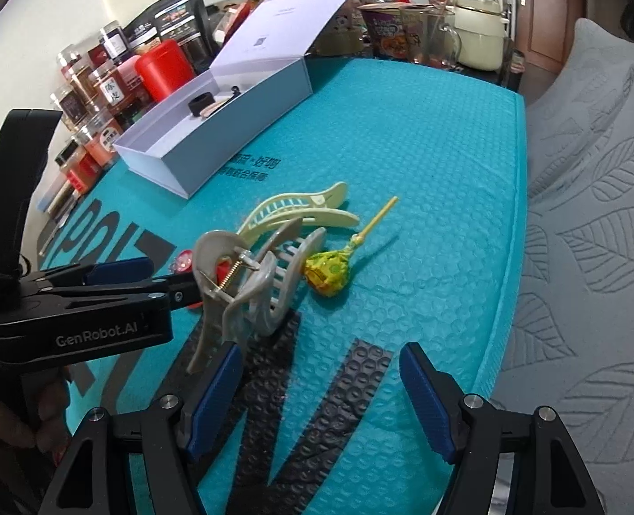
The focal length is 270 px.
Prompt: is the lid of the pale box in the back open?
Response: Yes, it's open.

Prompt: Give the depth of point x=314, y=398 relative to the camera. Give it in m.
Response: Roughly 0.137 m.

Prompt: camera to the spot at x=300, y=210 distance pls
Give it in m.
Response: That's 0.187 m.

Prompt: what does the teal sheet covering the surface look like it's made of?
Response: It looks like bubble-textured plastic, like a padded mailer.

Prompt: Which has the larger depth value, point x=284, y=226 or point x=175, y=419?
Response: Probably point x=284, y=226.

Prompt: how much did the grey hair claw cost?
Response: Can't tell from the photo.

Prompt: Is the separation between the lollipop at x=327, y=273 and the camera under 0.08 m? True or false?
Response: false

